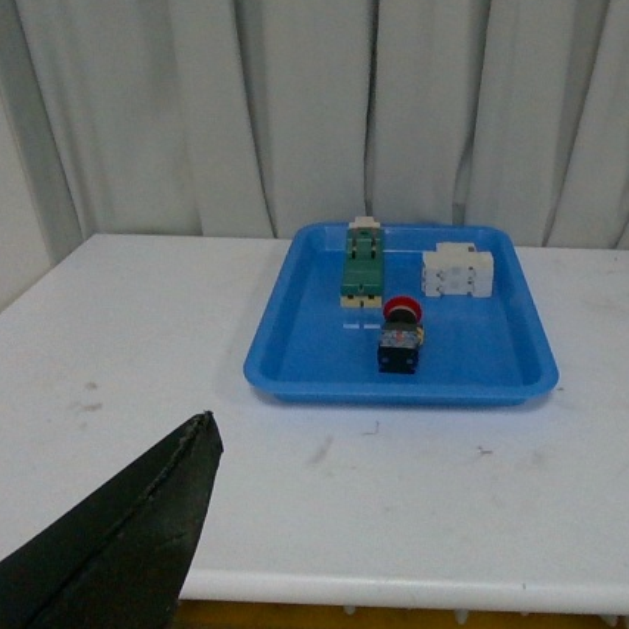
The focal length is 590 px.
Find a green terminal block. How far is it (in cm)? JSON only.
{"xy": [361, 286], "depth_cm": 60.6}
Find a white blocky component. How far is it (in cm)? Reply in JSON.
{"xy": [457, 268], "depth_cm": 62.7}
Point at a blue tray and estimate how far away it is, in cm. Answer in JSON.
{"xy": [486, 354], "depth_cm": 55.5}
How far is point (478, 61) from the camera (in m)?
0.627
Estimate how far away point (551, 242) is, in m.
0.757
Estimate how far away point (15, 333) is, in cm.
57.4
